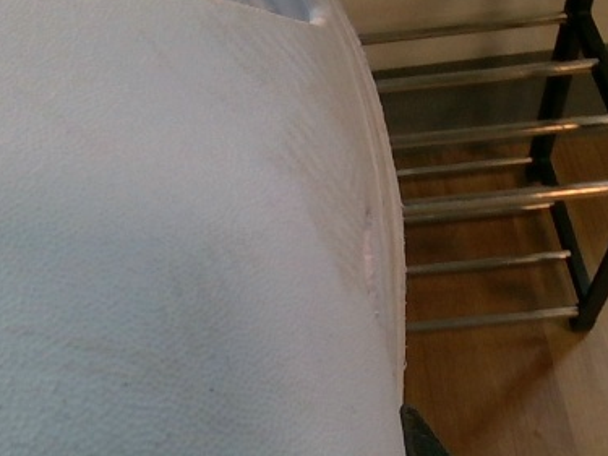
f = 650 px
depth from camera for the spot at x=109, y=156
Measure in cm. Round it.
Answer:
Roughly 7 centimetres.
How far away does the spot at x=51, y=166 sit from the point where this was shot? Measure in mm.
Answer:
66 millimetres from the camera.
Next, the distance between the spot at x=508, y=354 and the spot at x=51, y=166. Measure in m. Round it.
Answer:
Close to 0.57 metres.
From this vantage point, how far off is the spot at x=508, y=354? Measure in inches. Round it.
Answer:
Somewhere near 23 inches.
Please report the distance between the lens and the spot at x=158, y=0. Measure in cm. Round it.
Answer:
It's about 8 centimetres away.
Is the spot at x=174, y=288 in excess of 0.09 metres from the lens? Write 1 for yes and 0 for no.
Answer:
0
